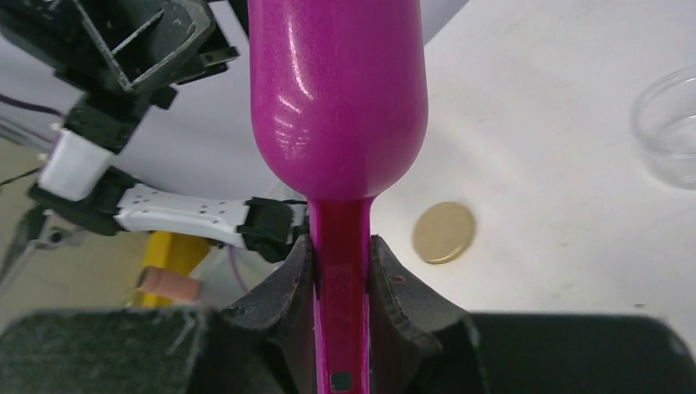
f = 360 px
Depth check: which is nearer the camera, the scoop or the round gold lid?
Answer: scoop
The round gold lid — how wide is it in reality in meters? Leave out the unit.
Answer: 0.084
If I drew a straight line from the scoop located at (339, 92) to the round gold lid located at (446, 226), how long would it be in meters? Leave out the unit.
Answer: 0.378
